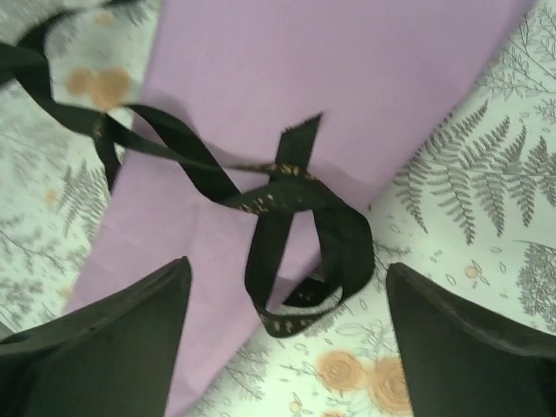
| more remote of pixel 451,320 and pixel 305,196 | Pixel 305,196. |
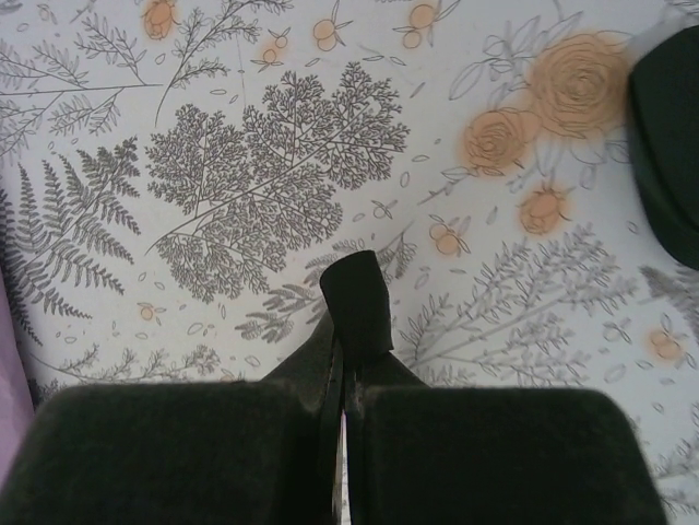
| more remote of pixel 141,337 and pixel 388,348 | Pixel 141,337. |
